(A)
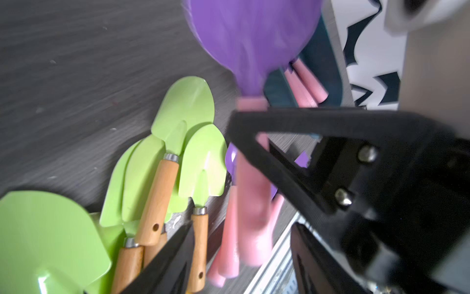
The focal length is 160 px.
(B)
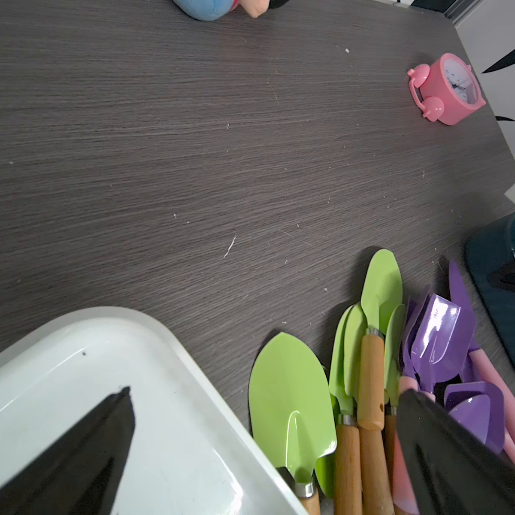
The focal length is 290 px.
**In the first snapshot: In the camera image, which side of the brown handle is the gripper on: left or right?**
right

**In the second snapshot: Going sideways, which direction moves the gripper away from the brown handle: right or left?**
left

